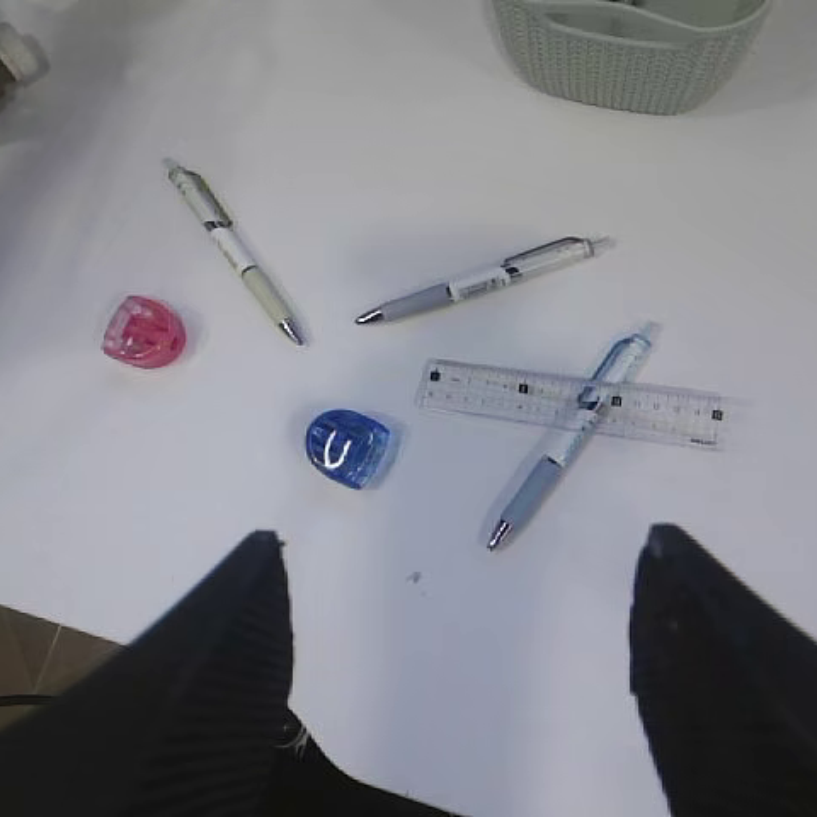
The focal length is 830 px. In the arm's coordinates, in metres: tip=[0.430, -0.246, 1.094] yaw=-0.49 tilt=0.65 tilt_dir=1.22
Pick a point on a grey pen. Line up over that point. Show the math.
Grey pen: at (559, 254)
Spot straight below the gripper: (507, 555)
Error right in the image ≈ 0.031 m
Error up in the image ≈ 0.164 m
Image right, in the arm's axes = (cos(yaw), sin(yaw)) = (cos(-0.49), sin(-0.49)) = (0.882, -0.471)
Image up, in the arm's axes = (-sin(yaw), cos(yaw)) = (0.471, 0.882)
Move = error right * image right + error up * image up = 0.031 * (0.882, -0.471) + 0.164 * (0.471, 0.882) = (0.105, 0.130) m
Target = tip + move = (0.430, -0.246) + (0.105, 0.130) = (0.535, -0.116) m
Distance to move = sqrt(0.105^2 + 0.130^2) = 0.167 m
Lined up to begin with (within 0.02 m)? 0.167 >= 0.02, so no
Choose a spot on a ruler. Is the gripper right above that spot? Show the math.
Ruler: at (669, 416)
Spot straight below the gripper: (507, 555)
Error right in the image ≈ 0.085 m
Error up in the image ≈ 0.070 m
Image right, in the arm's axes = (cos(yaw), sin(yaw)) = (cos(-0.49), sin(-0.49)) = (0.882, -0.471)
Image up, in the arm's axes = (-sin(yaw), cos(yaw)) = (0.471, 0.882)
Move = error right * image right + error up * image up = 0.085 * (0.882, -0.471) + 0.070 * (0.471, 0.882) = (0.108, 0.022) m
Target = tip + move = (0.430, -0.246) + (0.108, 0.022) = (0.538, -0.224) m
Distance to move = sqrt(0.108^2 + 0.022^2) = 0.110 m
Lined up (within 0.02 m)? 0.110 >= 0.02, so no
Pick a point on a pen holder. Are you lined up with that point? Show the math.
Pen holder: at (623, 55)
Spot straight below the gripper: (507, 555)
Error right in the image ≈ 0.066 m
Error up in the image ≈ 0.253 m
Image right, in the arm's axes = (cos(yaw), sin(yaw)) = (cos(-0.49), sin(-0.49)) = (0.882, -0.471)
Image up, in the arm's axes = (-sin(yaw), cos(yaw)) = (0.471, 0.882)
Move = error right * image right + error up * image up = 0.066 * (0.882, -0.471) + 0.253 * (0.471, 0.882) = (0.177, 0.192) m
Target = tip + move = (0.430, -0.246) + (0.177, 0.192) = (0.607, -0.054) m
Distance to move = sqrt(0.177^2 + 0.192^2) = 0.261 m
Lined up (within 0.02 m)? 0.261 >= 0.02, so no
